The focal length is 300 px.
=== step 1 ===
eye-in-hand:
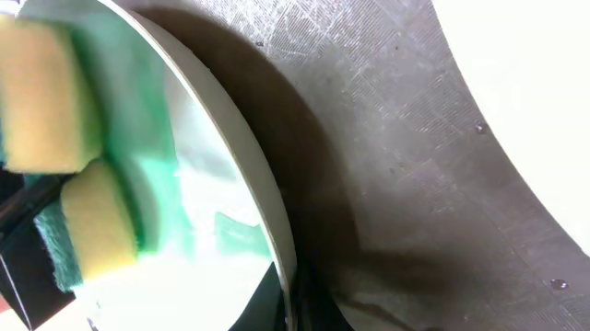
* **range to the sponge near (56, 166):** 4.7 inches
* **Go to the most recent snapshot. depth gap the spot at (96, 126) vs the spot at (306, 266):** 1.7 inches
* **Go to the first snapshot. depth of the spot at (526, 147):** 2.1 inches
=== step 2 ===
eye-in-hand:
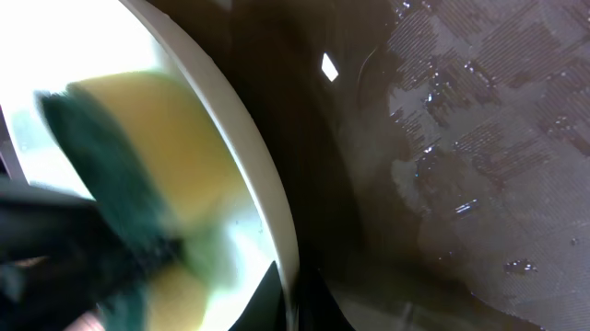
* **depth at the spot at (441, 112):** 2.4 inches
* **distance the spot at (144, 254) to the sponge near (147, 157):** 1.5 inches
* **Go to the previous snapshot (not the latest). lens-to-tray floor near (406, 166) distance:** 2.7 inches
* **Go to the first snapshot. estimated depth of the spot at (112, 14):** 4.1 inches
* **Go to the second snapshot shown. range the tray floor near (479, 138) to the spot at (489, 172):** 0.3 inches
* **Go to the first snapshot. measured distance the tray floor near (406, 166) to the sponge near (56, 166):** 5.1 inches
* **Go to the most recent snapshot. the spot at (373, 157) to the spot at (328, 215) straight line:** 0.9 inches
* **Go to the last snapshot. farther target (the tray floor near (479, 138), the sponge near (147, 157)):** the sponge
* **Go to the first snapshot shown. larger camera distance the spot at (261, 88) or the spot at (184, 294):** the spot at (184, 294)
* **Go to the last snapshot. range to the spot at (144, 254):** 4.1 inches
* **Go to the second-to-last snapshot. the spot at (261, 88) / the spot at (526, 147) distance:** 2.5 inches
